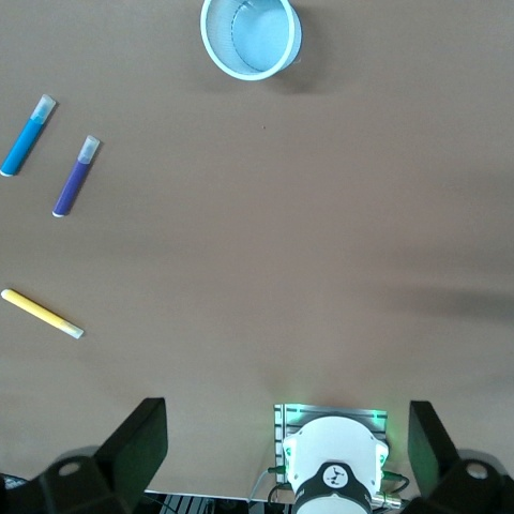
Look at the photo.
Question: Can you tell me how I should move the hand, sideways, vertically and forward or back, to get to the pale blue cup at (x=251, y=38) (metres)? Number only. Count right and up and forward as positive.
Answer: -0.065, +0.276, +0.346

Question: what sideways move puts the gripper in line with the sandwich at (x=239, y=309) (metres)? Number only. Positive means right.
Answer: not visible

